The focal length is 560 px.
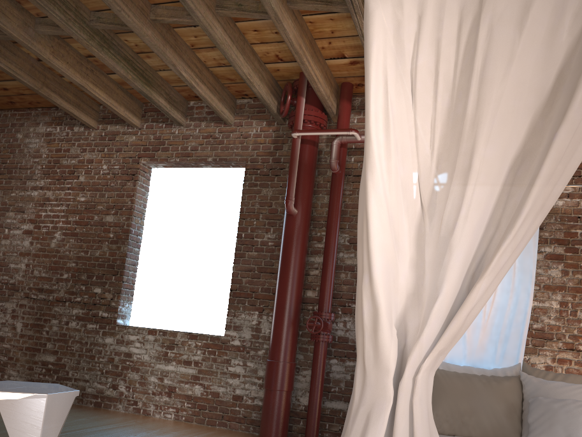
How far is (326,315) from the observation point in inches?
195

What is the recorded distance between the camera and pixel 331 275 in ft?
16.6

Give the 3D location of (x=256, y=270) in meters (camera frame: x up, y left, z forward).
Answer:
(-0.52, 0.34, 5.58)

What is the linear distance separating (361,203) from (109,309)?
4993 millimetres

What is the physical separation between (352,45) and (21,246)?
447 cm

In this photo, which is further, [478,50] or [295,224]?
[295,224]

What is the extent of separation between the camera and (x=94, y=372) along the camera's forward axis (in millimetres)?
5969

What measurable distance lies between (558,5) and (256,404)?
14.7 feet

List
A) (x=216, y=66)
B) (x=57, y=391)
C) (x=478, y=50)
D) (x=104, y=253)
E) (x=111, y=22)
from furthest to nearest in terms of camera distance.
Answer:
(x=104, y=253), (x=216, y=66), (x=111, y=22), (x=57, y=391), (x=478, y=50)

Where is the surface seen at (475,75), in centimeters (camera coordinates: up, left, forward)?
(40, -52, 162)

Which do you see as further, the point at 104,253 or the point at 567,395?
the point at 104,253

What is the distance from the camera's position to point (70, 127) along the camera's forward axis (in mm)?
6828

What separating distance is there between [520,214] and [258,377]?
4.24 m

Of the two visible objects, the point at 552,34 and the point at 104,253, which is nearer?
the point at 552,34

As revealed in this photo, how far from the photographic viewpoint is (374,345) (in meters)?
1.54

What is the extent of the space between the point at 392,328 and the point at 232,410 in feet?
13.7

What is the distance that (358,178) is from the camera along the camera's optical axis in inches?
214

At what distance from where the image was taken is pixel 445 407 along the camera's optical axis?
10.5 feet

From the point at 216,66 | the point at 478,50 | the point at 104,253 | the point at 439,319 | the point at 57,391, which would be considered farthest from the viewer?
the point at 104,253

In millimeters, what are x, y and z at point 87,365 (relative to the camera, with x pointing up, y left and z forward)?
(-1577, 2179, 6011)

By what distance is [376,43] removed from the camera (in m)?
1.72

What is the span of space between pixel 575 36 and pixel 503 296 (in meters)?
2.24

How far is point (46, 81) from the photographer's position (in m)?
5.97
